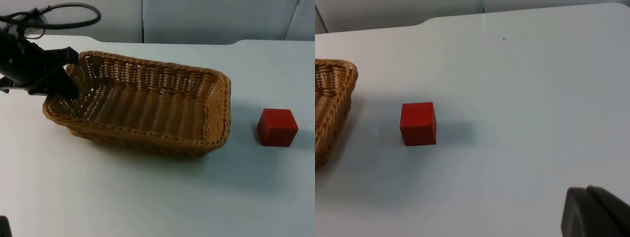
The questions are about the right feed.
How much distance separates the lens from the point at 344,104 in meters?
0.472

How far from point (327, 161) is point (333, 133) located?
4.7 centimetres

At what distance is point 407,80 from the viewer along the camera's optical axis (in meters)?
0.594

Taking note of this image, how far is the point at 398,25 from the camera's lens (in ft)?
2.611

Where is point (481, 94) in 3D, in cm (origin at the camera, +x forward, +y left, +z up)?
(55.9, -1.9, 6.1)

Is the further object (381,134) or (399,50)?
(399,50)

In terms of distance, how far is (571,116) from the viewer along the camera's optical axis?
1.679ft

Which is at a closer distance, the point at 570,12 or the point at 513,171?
the point at 513,171

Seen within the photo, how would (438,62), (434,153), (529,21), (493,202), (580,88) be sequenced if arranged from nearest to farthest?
1. (493,202)
2. (434,153)
3. (580,88)
4. (438,62)
5. (529,21)

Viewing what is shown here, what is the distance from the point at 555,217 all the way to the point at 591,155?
122 millimetres

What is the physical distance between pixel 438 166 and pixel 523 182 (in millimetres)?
129

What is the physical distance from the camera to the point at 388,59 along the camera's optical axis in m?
0.645

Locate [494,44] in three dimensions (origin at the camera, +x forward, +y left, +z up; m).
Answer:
(0.664, -0.050, 0.182)

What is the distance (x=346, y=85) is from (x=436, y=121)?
0.503 feet

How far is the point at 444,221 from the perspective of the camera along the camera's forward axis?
1.304 feet

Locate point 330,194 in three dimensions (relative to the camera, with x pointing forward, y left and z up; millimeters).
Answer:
(433, 203, -96)

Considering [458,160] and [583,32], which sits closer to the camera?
[458,160]

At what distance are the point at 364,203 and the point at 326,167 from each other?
3.73 inches

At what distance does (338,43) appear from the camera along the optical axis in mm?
693

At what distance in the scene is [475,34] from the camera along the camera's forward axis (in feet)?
2.274

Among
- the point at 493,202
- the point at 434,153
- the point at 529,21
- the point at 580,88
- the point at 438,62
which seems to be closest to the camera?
the point at 493,202

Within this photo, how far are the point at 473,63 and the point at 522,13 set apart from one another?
22.8cm

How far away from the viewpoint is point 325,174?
456 millimetres
